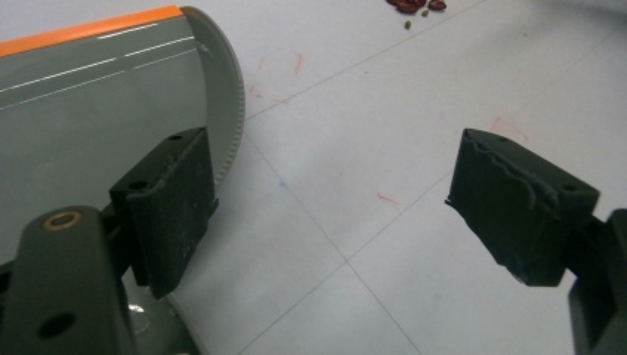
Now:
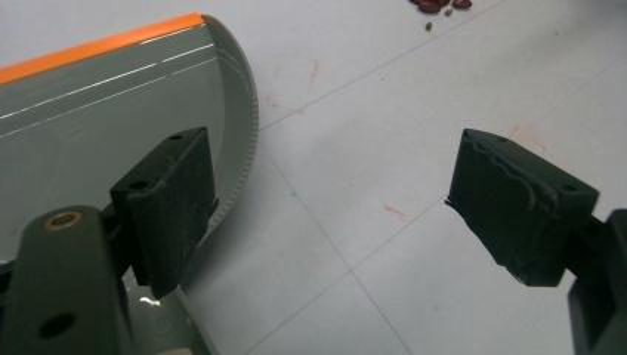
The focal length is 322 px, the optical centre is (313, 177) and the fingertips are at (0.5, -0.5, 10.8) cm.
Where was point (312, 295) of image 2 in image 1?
[307, 288]
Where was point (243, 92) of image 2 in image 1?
[226, 83]
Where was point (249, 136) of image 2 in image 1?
[233, 128]
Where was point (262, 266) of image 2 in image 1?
[251, 260]
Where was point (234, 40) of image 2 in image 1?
[220, 31]
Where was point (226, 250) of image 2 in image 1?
[212, 244]
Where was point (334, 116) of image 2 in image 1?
[321, 106]
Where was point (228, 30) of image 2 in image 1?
[213, 21]
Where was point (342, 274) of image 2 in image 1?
[337, 265]
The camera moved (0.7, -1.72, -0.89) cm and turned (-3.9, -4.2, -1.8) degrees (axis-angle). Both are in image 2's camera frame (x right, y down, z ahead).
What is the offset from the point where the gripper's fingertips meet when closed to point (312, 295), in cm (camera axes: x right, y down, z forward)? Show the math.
Same point in image 1: (307, 288)
Lens distortion: small
Without the rotation = (307, 288) rotated by (3.9, 4.2, 1.8) degrees = (327, 264)
Shift in y = 264 - 295 = -31 px
Pixels from centre = 264 - 177 = 87 px
Depth = (focal length × move down - pixels from centre × move ahead) / shift = (322 × (-1.72) - 87 × (-0.89)) / (-31) = (-553.84 - (-77.43)) / (-31) = -476.41 / (-31) = 15.4 cm
Right of the camera = (x - centre x) × depth / focal length = (312 - 313) × 15.4 / 322 = 0.0 cm
Down from the camera = (y - centre y) × depth / focal length = (295 - 177) × 15.4 / 322 = 5.6 cm
From the fingertips = (right, down, depth) - fingertips = (0.0, 5.6, 15.4) - (0.5, -0.5, 10.8) = (-0.5, 6.1, 4.6) cm
Between the fingers? no
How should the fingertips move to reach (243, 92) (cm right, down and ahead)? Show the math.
Same point in image 1: (226, 83)
Lens distortion: small
Without the rotation = (226, 83) rotated by (3.9, 4.2, 1.8) degrees = (253, 58)
Shift in y = 58 - 92 = -34 px
Pixels from centre = 58 - 177 = -119 px
Depth = (focal length × move down - pixels from centre × move ahead) / shift = (322 × (-1.72) - (-119) × (-0.89)) / (-34) = (-553.84 - 105.91) / (-34) = -659.75 / (-34) = 19.4 cm
Right of the camera = (x - centre x) × depth / focal length = (243 - 313) × 19.4 / 322 = -4.2 cm
Down from the camera = (y - centre y) × depth / focal length = (92 - 177) × 19.4 / 322 = -5.1 cm
From the fingertips = (right, down, depth) - fingertips = (-4.2, -5.1, 19.4) - (0.5, -0.5, 10.8) = (-4.7, -4.6, 8.6) cm
Between the fingers? no
